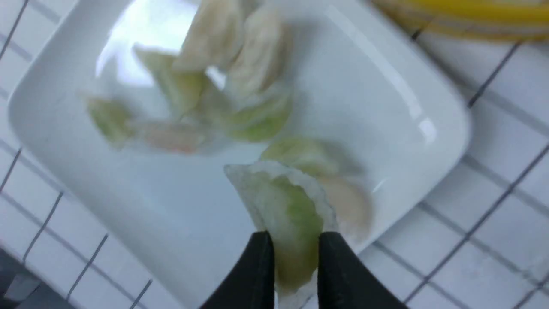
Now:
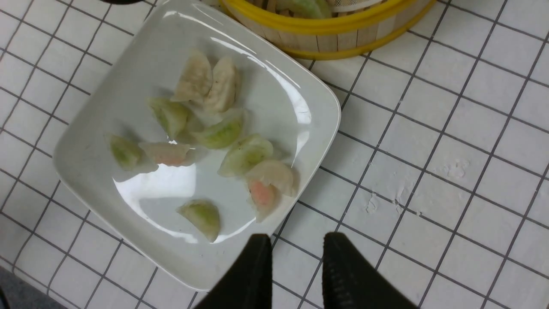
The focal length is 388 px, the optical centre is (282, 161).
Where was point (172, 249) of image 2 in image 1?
[173, 264]
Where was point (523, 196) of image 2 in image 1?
out of view
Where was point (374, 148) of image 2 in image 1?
[506, 188]
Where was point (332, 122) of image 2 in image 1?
[451, 144]
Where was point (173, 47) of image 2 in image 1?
out of view
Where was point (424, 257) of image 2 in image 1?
out of view
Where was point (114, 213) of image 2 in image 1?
[96, 199]
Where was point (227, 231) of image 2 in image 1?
hidden
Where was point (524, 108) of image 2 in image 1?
out of view
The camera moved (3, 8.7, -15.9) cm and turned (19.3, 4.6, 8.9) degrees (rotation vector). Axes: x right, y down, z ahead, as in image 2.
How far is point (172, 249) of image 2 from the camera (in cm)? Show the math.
Match in image 1: (173, 264)
Lens distortion: small
Without the rotation = (173, 264) rotated by (-19.3, -4.6, -8.9) degrees = (148, 453)
Parallax in y = 453 − 249 = 204 px
Pixels from centre = 453 − 161 = 292 px
Depth = (focal length × move down − pixels from centre × move ahead) ÷ parallax = (388 × 8.7 − 292 × (-15.9)) ÷ 204 = (3375.6 − (-4642.8)) ÷ 204 = 8018.4 ÷ 204 = 39.3 cm
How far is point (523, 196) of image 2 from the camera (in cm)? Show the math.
Match in image 1: out of view, so can't triangulate
Estimated depth ≈ 35.7 cm
